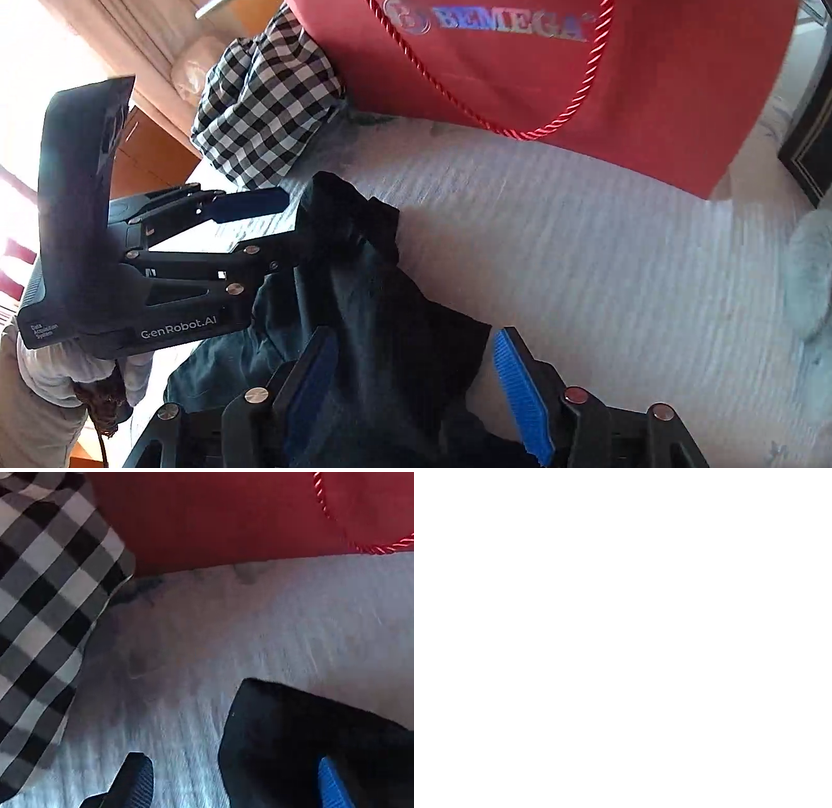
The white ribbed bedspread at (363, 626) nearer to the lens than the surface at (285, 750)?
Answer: no
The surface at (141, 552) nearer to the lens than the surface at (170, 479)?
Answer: no
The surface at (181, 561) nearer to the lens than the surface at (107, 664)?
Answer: no
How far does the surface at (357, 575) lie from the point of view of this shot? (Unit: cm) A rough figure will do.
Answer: 18
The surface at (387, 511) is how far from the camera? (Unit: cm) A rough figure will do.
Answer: 16
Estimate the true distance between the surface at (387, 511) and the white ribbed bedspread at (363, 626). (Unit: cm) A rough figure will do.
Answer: 6
